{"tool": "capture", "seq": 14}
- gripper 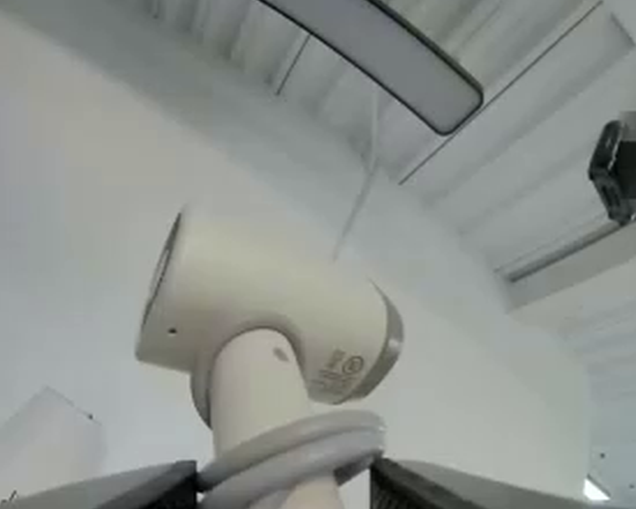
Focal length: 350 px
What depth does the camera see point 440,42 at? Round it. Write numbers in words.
One hundred twenty-nine centimetres.
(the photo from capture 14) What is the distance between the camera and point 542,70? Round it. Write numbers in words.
One hundred twenty centimetres.
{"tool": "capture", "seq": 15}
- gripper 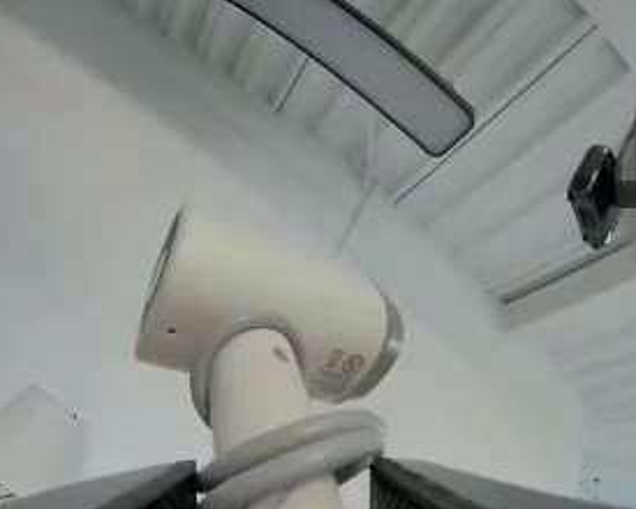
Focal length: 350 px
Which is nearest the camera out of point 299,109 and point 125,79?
Point 125,79.
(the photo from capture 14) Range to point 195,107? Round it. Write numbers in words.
One hundred thirty-six centimetres.
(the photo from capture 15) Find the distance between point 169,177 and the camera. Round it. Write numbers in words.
One hundred eighteen centimetres.
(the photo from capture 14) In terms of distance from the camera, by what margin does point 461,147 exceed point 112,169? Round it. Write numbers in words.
Fifty-two centimetres.
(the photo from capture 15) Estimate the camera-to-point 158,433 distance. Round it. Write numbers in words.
Seventy-four centimetres.
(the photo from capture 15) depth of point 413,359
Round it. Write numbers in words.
One hundred thirty centimetres.
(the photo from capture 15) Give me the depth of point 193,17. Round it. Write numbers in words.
One hundred fifty-five centimetres.
